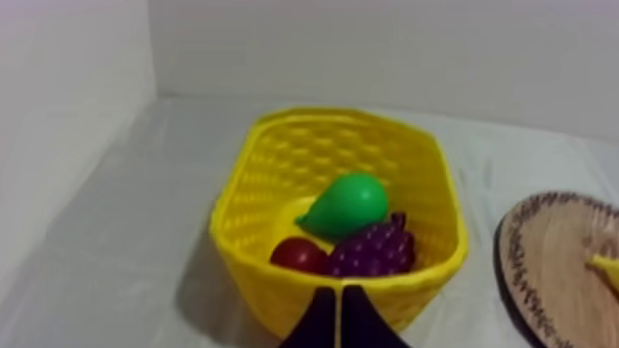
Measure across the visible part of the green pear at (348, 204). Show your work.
True size: about 9.6 cm
Edges: (301, 227), (385, 187)
Size in the image = sqrt((385 - 301)^2 + (227 - 187)^2) = 93 px
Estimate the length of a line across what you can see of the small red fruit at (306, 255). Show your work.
True size: about 4.7 cm
Edges: (274, 249), (327, 259)
Size in the image = sqrt((327 - 274)^2 + (259 - 249)^2) = 54 px
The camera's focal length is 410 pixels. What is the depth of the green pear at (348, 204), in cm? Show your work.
Distance = focal length * true size / size in the image = 410 * 9.6 / 93 = 42.3 cm
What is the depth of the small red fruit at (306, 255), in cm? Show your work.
Distance = focal length * true size / size in the image = 410 * 4.7 / 54 = 35.7 cm
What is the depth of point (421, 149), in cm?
38.9
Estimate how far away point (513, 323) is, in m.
0.34
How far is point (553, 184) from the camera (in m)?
0.52
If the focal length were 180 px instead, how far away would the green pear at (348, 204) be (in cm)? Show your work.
Distance = focal length * true size / size in the image = 180 * 9.6 / 93 = 18.6 cm
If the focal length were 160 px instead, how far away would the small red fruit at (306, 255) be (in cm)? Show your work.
Distance = focal length * true size / size in the image = 160 * 4.7 / 54 = 13.9 cm
